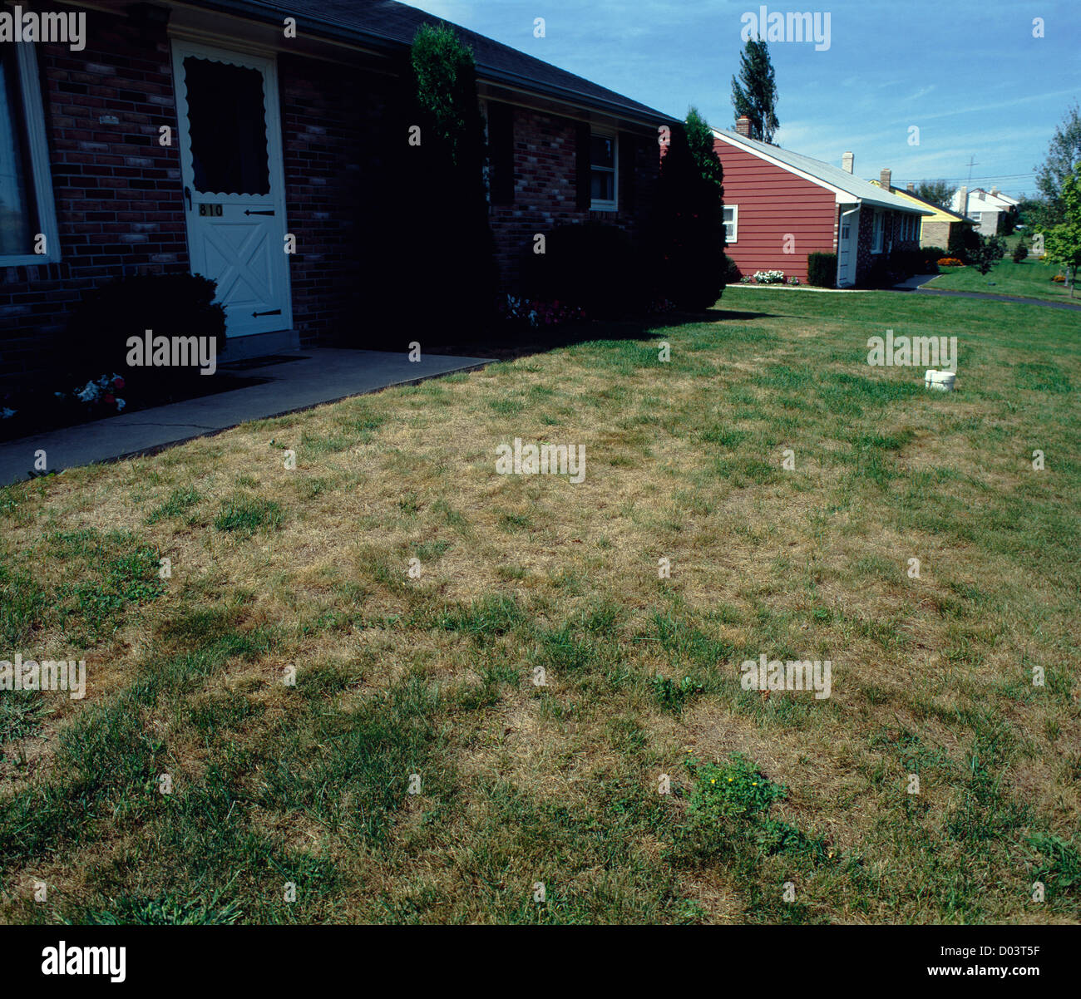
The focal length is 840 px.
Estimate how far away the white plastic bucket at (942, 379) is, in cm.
905.5
